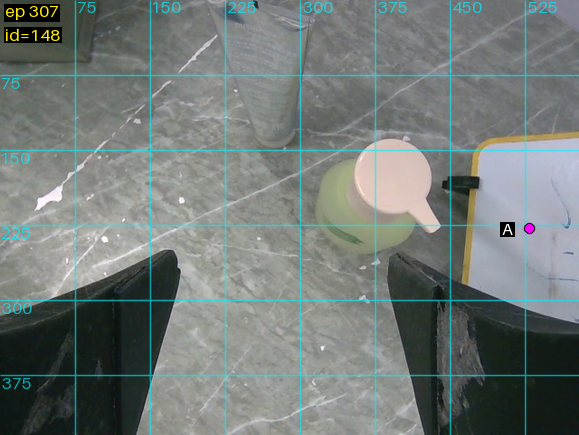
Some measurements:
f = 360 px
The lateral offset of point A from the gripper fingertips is 8.9 in right.
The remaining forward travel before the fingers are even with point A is 4.9 in.
